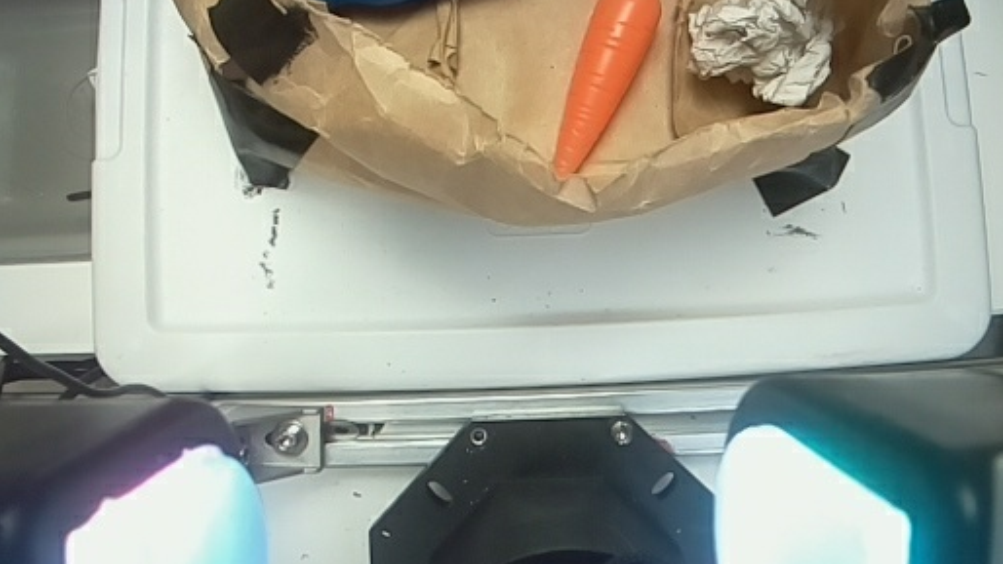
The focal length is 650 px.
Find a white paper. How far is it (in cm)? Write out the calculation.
Pixel: (762, 38)
Opposite edges: (691, 51), (831, 28)
Span in pixels = √((831 - 691)² + (51 - 28)²) = 142 px
Physical span ≈ 5.5 cm
Distance from the camera = focal length · physical span / span in pixels = 650 · 5.5 / 142 = 25.2 cm
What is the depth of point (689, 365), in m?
0.279
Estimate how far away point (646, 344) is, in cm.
28.1
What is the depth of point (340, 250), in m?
0.288
